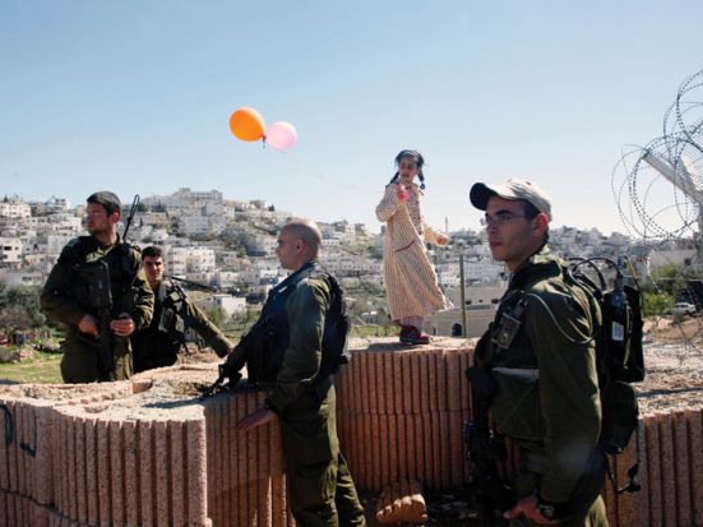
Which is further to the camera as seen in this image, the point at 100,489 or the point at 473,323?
the point at 473,323

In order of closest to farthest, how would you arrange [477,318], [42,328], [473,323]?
[477,318] < [473,323] < [42,328]

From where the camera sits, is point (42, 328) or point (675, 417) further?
point (42, 328)

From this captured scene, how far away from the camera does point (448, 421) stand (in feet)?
19.0

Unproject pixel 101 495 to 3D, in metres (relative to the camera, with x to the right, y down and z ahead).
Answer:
(-1.37, 1.28, 3.54)

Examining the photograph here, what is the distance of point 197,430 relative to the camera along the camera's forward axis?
3.55 m

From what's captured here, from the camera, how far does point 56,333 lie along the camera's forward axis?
45930 millimetres

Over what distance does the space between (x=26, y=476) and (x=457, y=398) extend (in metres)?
3.46

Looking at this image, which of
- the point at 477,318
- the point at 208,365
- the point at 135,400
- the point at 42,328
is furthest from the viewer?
the point at 42,328

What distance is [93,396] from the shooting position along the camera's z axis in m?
4.34

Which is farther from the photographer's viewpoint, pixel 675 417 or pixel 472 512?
pixel 472 512

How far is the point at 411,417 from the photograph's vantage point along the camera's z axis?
581cm

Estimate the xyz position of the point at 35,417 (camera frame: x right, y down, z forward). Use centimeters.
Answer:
(-204, 99, 415)

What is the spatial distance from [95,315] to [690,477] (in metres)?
4.85

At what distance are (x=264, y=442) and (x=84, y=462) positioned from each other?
1.29 meters

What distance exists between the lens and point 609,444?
2.86m

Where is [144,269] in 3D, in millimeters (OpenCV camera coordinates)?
(-2161, 67, 6726)

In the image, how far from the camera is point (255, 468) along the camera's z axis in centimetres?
445

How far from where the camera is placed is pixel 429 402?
5.77 meters

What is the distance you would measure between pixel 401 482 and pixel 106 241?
11.4 feet

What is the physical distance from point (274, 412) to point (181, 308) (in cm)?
317

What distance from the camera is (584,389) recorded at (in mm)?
2517

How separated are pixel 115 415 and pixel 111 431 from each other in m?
0.19
